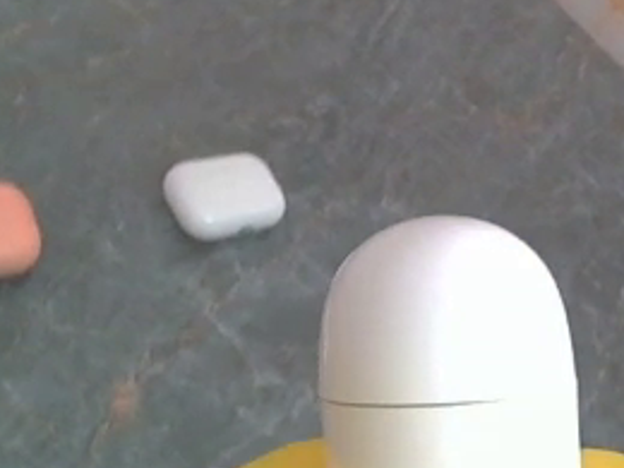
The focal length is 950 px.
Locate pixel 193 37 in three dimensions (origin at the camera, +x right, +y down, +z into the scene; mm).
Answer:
(-72, -121, 588)

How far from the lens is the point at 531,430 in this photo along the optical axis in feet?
0.23

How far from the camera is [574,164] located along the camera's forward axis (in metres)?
0.67

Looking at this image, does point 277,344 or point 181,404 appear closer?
point 181,404

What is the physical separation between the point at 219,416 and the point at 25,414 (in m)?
0.08

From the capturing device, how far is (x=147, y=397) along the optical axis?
419 mm

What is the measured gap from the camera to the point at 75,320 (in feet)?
1.41

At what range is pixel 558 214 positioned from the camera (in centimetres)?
62.2

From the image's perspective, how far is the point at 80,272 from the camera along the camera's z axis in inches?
17.61

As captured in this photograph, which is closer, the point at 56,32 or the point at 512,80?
the point at 56,32

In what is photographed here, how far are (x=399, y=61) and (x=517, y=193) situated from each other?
0.13m

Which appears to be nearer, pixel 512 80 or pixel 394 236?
pixel 394 236

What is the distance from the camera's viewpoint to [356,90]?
0.62 metres

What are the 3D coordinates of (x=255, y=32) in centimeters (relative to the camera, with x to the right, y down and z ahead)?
(-3.6, -13.1, 61.7)

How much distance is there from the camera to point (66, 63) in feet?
1.74

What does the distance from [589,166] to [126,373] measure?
1.290 ft

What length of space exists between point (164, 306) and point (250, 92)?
0.17m
